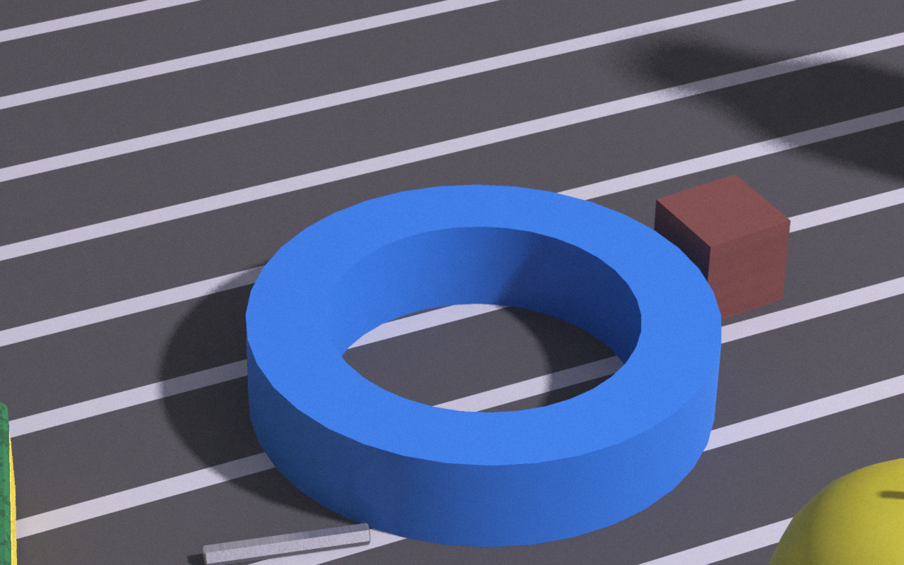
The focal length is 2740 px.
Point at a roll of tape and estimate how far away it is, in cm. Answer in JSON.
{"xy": [479, 455], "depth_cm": 61.5}
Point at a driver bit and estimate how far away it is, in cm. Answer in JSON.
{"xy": [287, 544], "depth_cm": 62.0}
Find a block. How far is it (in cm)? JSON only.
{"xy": [729, 241], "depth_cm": 68.6}
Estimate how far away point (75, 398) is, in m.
0.669
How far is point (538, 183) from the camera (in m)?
0.751
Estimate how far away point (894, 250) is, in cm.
72.7
